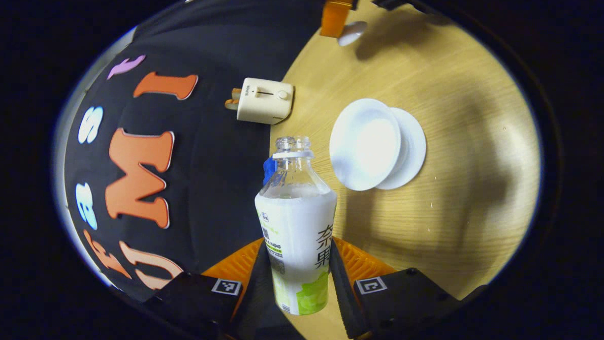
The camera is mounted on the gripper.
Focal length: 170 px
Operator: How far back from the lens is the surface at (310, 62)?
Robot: 37.7 centimeters.
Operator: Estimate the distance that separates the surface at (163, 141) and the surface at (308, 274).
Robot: 61.8 centimeters.
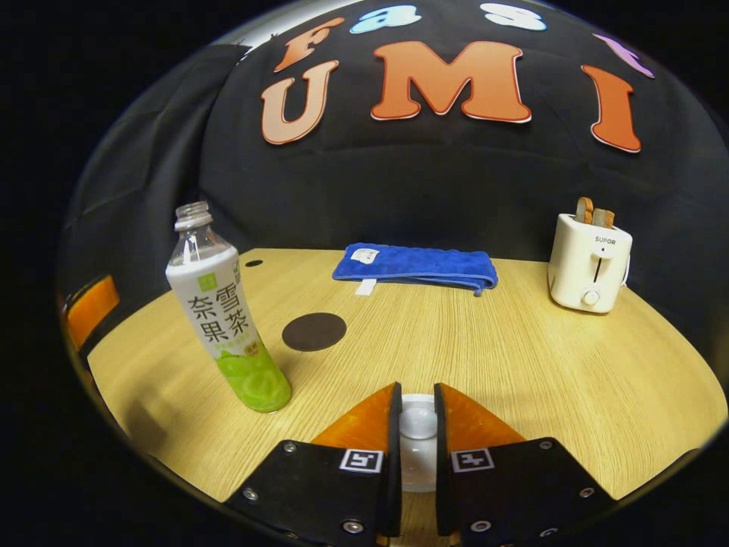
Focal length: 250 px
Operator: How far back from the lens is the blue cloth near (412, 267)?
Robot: 49.8 centimeters.
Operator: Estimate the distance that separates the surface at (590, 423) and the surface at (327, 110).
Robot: 84.2 centimeters.
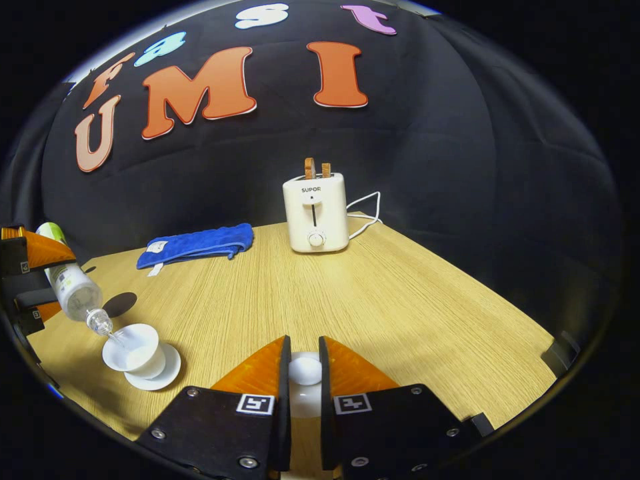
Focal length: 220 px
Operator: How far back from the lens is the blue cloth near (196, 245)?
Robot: 49.1 centimeters.
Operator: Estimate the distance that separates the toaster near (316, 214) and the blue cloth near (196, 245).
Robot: 32.9 centimeters.
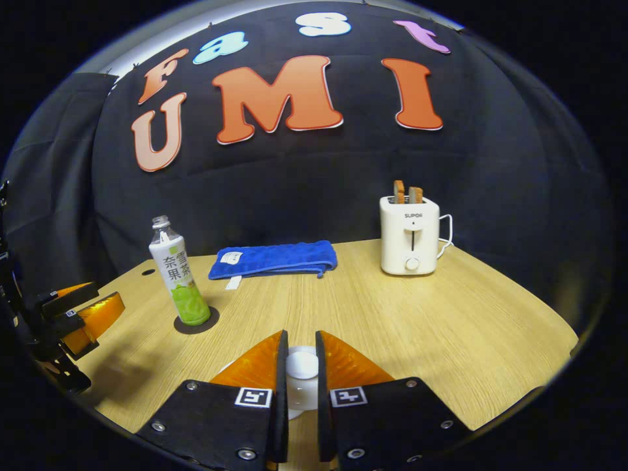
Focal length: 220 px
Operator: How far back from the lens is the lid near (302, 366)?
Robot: 10.2 centimeters.
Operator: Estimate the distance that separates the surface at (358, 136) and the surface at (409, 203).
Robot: 26.1 centimeters.
